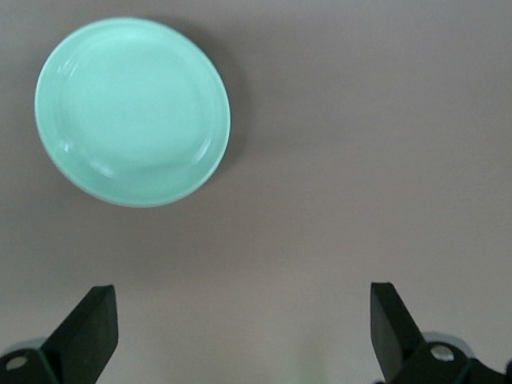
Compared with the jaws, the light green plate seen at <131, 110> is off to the left.
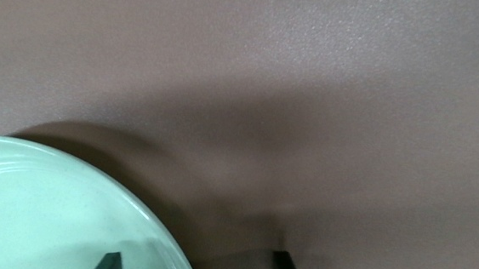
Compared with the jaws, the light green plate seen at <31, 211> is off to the left.
